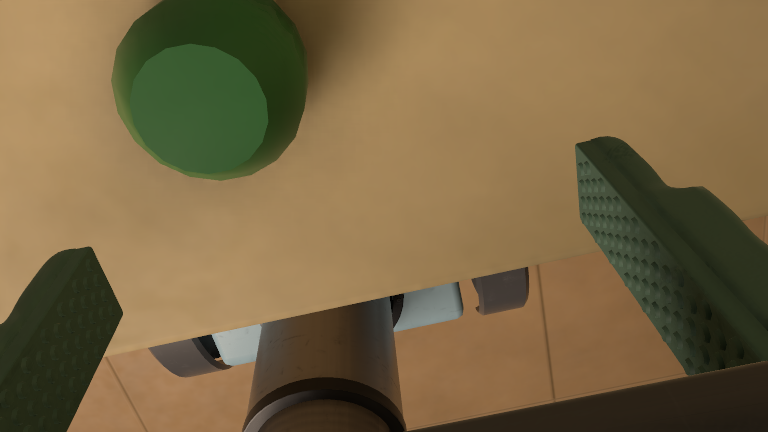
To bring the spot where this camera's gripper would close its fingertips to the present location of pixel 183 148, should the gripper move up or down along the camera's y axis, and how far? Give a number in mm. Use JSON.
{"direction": "up", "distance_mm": 26}

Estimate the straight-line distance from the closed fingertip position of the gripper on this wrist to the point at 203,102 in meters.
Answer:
0.085

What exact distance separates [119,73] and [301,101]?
0.060 meters

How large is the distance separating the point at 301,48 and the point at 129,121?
0.069 metres

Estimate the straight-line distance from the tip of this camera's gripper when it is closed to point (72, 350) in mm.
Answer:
61

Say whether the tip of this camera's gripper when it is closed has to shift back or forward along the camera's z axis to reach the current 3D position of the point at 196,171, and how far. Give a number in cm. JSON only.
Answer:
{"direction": "forward", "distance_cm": 7.0}

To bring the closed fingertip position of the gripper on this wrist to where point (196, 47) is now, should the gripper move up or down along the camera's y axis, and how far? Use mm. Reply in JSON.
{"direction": "up", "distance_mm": 56}

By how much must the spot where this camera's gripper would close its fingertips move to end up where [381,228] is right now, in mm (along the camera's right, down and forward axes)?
(9, 2, 144)

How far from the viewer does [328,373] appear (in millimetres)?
620

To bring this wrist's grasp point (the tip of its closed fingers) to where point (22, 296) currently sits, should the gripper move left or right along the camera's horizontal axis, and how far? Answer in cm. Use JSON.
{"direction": "left", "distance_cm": 6.4}

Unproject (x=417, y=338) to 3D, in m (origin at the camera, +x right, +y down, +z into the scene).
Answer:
(0.070, 0.257, 1.374)

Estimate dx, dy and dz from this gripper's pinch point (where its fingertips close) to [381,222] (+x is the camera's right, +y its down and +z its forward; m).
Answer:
(0.009, -0.001, 0.143)

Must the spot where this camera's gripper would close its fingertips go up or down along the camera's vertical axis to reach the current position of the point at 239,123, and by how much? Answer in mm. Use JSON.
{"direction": "up", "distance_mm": 34}

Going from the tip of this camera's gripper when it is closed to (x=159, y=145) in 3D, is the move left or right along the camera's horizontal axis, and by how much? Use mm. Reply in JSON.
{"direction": "left", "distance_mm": 64}

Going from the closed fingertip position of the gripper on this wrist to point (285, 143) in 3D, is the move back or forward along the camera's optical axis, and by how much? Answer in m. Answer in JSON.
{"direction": "forward", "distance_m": 0.083}

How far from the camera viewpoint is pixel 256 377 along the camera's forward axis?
0.674m

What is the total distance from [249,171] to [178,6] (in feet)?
0.197

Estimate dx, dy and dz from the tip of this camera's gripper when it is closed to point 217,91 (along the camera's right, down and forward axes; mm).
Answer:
(-43, -43, 57)

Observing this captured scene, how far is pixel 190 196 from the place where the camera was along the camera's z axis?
0.930ft

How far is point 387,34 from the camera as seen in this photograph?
25.6 cm
